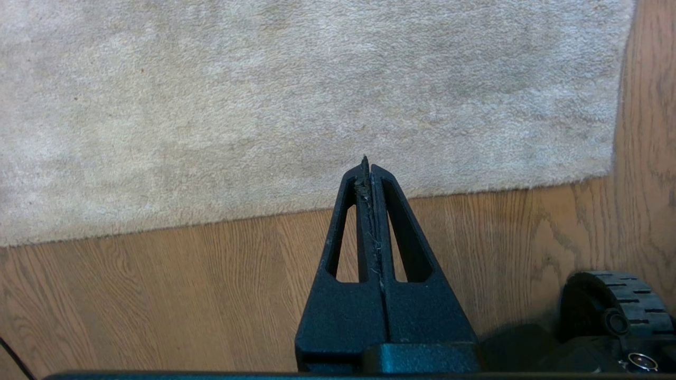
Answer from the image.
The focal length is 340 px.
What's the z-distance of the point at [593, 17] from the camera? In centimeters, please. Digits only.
40.9
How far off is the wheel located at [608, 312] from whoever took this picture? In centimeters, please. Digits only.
35.6
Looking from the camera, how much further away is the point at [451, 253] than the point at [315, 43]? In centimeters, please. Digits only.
8.0
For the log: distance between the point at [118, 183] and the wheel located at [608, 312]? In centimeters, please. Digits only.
65.3
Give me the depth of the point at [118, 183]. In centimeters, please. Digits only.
51.8
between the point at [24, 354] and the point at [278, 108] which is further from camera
point at [24, 354]
